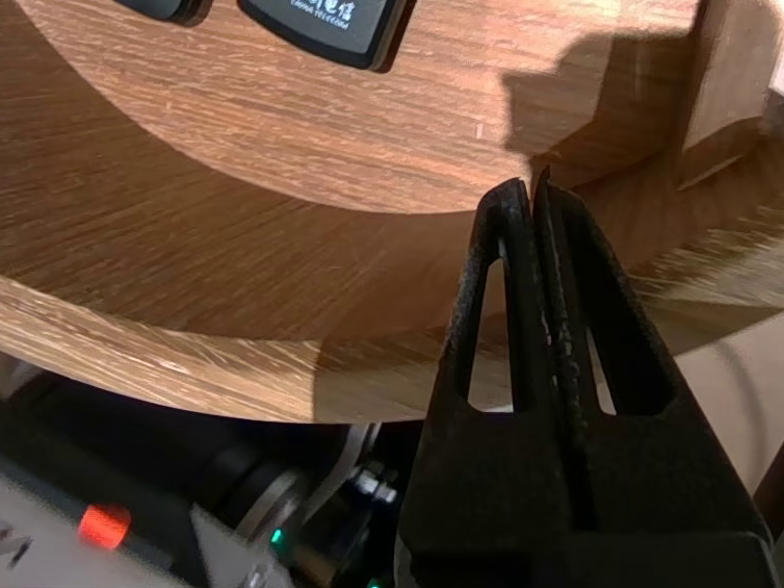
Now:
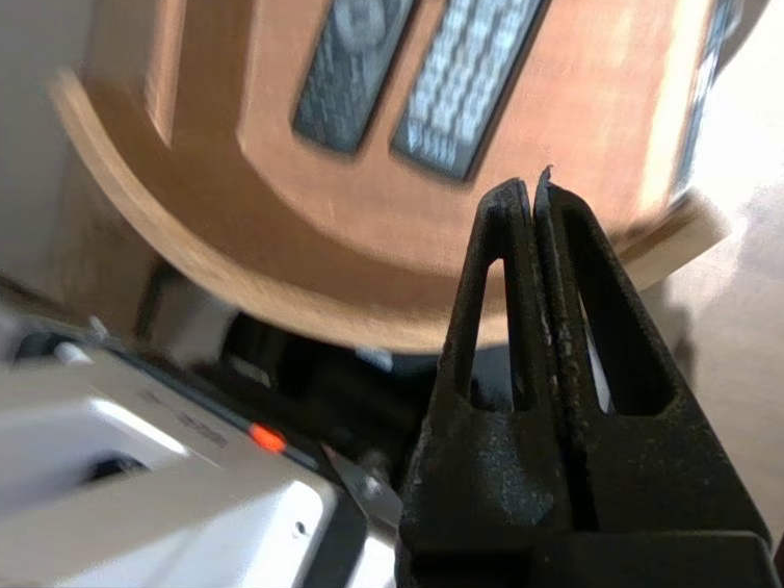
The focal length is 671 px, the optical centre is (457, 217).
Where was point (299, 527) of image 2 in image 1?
out of view
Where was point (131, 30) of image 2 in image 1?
out of view
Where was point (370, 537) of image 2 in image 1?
out of view
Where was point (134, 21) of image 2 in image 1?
out of view
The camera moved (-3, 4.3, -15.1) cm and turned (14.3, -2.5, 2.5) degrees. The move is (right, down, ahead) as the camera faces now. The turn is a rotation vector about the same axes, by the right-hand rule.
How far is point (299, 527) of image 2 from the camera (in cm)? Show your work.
Same point in image 1: out of view, so can't triangulate
Depth by eye ≈ 36.0 cm
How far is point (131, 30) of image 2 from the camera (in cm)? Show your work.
Same point in image 1: out of view, so can't triangulate
Depth by eye ≈ 104.3 cm
